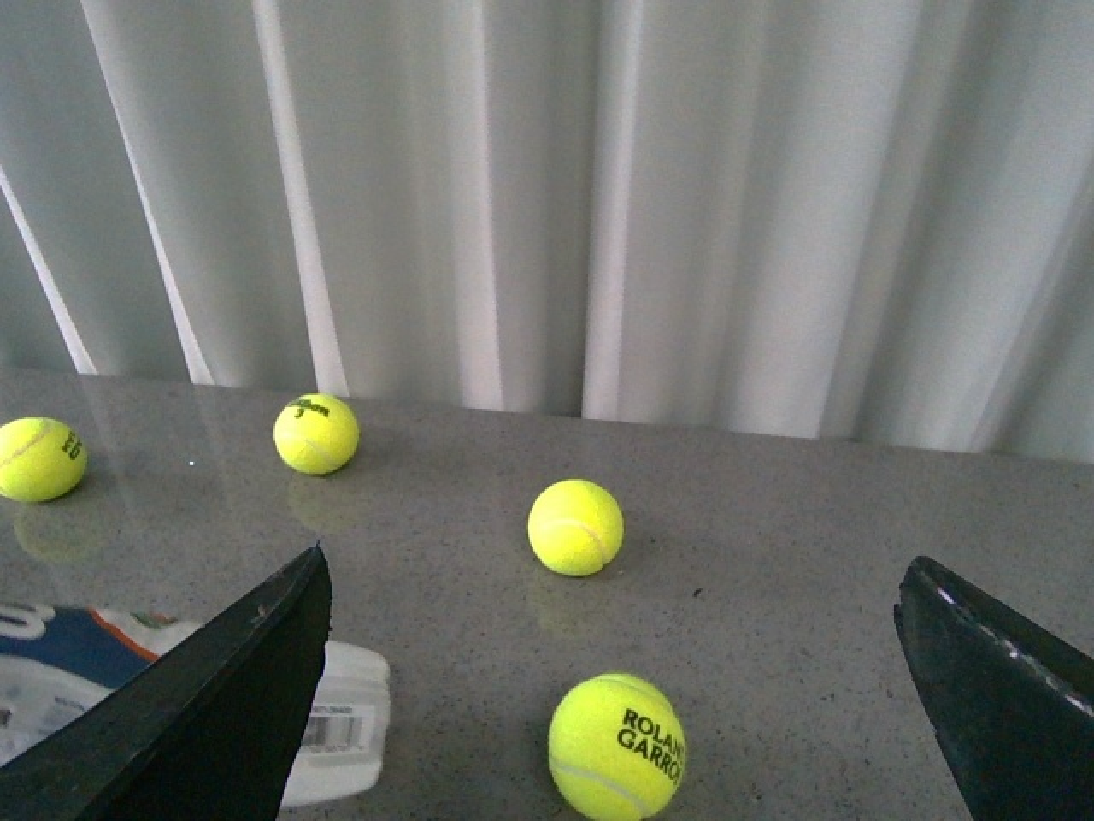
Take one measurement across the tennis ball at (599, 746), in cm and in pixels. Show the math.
True size ≈ 6.4 cm
Edges: (549, 746), (686, 746)
Apparent size = 686 − 549 = 137 px
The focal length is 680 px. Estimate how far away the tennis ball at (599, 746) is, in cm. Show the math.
Depth = focal length × true size / apparent size = 680 × 6.4 / 137 = 31.8 cm
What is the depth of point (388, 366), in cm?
71.9
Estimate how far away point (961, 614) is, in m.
0.085
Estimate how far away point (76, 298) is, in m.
0.685
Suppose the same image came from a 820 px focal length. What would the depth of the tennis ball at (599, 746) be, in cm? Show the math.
Depth = focal length × true size / apparent size = 820 × 6.4 / 137 = 38.3 cm
